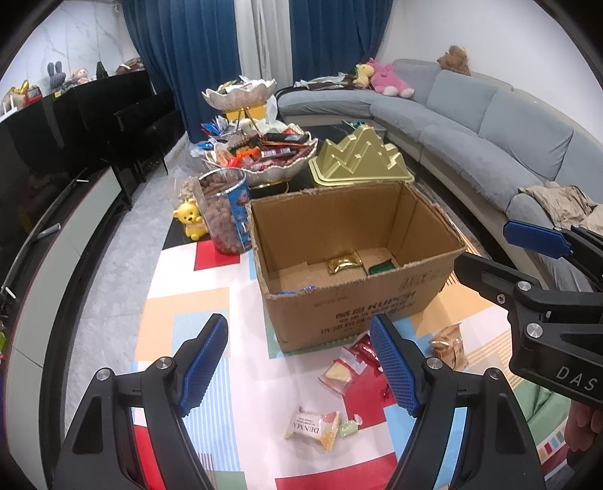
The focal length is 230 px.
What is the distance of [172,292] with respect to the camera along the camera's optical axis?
38.4 cm

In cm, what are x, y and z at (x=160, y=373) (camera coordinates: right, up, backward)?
(-5.1, -4.3, -6.7)

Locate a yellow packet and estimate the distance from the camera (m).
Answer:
(337, 373), 0.269 m

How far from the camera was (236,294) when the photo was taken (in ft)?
1.239

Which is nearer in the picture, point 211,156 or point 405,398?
point 405,398

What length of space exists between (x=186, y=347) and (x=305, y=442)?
23.9 cm

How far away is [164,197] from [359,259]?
1.584 metres

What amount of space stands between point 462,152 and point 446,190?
485 mm

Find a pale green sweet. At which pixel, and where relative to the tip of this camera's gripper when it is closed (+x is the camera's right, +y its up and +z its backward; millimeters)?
(349,428), offset (61, -173, -88)

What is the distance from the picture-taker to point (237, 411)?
0.813 feet

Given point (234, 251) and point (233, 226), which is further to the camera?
point (234, 251)

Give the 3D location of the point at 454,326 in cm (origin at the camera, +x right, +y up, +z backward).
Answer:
(22.2, -10.0, -26.6)

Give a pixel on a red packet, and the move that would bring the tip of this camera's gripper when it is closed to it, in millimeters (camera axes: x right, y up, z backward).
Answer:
[364, 349], offset (88, -90, -155)

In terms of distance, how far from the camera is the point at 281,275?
381mm

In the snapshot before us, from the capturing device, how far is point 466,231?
1010mm

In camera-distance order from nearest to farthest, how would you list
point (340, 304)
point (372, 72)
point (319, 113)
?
point (340, 304), point (319, 113), point (372, 72)

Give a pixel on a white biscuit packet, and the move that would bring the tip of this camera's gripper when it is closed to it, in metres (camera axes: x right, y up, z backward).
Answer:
[313,428], offset (0.016, -0.157, -0.075)

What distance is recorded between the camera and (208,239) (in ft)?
1.554

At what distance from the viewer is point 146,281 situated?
936mm

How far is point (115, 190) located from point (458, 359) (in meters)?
1.857

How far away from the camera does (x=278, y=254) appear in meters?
0.362
